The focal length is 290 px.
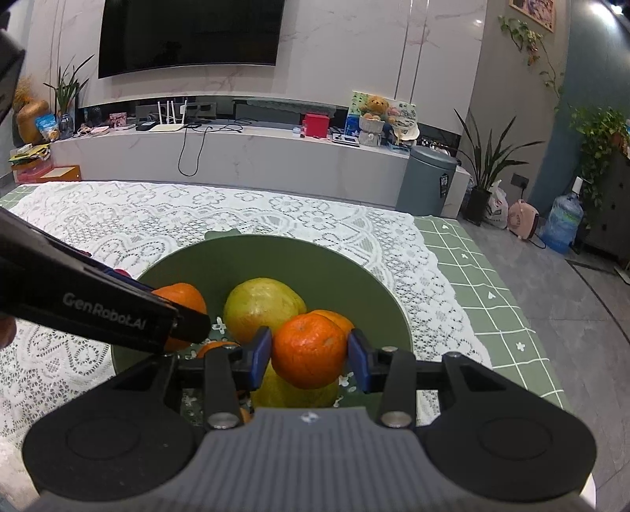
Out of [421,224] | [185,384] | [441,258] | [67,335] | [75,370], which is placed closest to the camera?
[185,384]

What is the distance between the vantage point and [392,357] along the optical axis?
97 millimetres

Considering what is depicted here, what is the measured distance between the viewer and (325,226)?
1.519 ft

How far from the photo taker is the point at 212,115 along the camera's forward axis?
1.56 m

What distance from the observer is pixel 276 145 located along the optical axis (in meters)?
1.44

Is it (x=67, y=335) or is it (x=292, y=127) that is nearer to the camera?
(x=67, y=335)

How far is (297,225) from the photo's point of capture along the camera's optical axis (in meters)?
0.45

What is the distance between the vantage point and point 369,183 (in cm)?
154.6

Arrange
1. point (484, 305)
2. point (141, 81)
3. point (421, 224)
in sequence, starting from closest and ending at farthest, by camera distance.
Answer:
1. point (484, 305)
2. point (421, 224)
3. point (141, 81)

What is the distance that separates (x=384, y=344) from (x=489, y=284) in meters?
0.29

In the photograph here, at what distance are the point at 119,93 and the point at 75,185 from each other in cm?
152.4

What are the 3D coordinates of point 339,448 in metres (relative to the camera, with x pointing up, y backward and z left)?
(-0.032, -0.045, -0.005)

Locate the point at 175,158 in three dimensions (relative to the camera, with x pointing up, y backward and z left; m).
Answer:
(0.604, -1.468, 0.763)

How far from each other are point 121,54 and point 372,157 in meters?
1.70

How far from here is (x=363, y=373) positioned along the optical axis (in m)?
0.10

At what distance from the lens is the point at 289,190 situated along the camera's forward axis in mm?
1578

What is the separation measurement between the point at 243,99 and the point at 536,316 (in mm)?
1938

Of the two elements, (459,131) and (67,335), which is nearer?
(67,335)

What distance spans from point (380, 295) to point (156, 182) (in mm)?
1710

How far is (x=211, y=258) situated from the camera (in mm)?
244

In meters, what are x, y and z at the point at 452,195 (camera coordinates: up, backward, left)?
(0.404, -1.536, -0.822)

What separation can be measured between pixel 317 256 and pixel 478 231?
1676 millimetres
